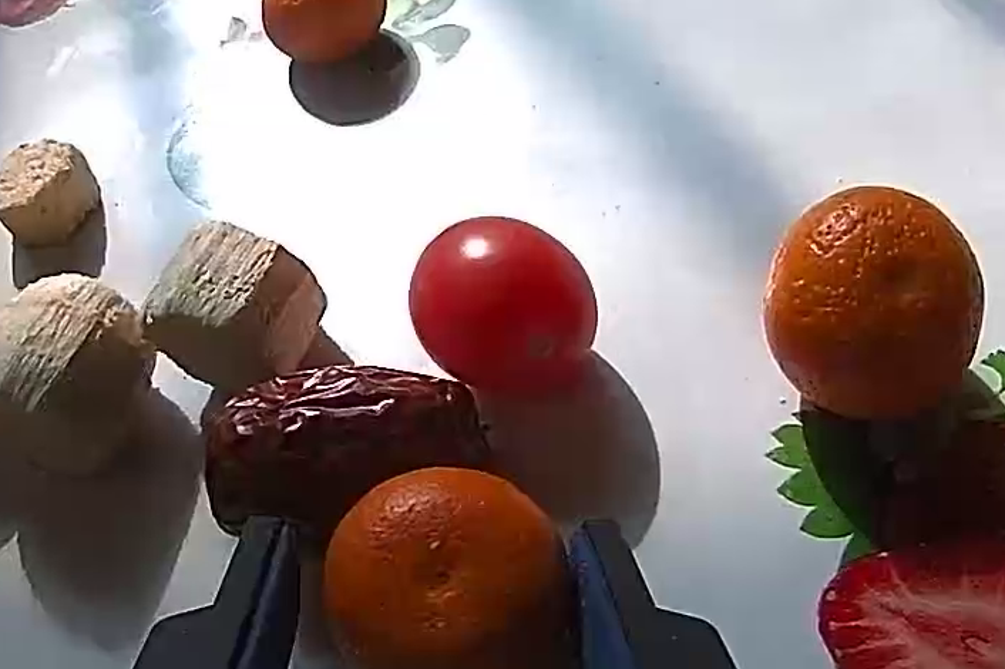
Were the wrist camera rolled upside down about its lens axis, would the cherry tomato at (497, 298) show up to the left or right of the wrinkled red date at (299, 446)?
Answer: left
When shrinking the frame from the left edge only, which survives the crop longest, the cherry tomato at (497, 298) or the wrinkled red date?
Answer: the cherry tomato
